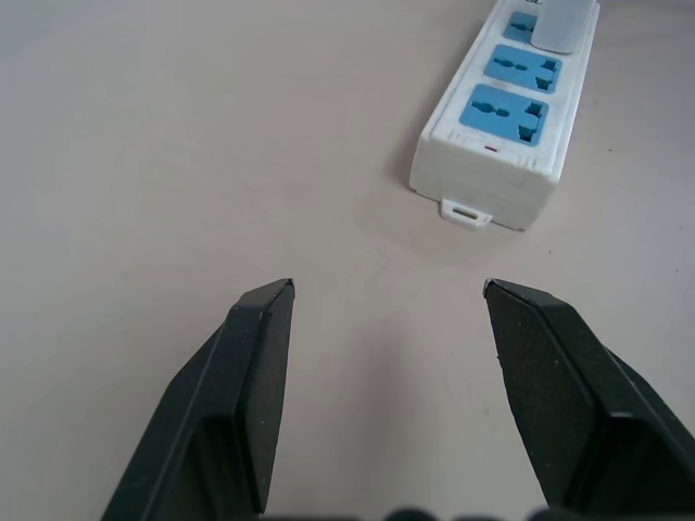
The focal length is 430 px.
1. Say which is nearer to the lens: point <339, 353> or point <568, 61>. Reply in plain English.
Point <339, 353> is in front.
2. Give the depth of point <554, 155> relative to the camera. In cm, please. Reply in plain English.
About 16.4 centimeters.
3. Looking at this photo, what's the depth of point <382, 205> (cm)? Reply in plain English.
I'd say 18.0 centimeters.
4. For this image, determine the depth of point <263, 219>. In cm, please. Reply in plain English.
Looks like 17.3 centimeters.
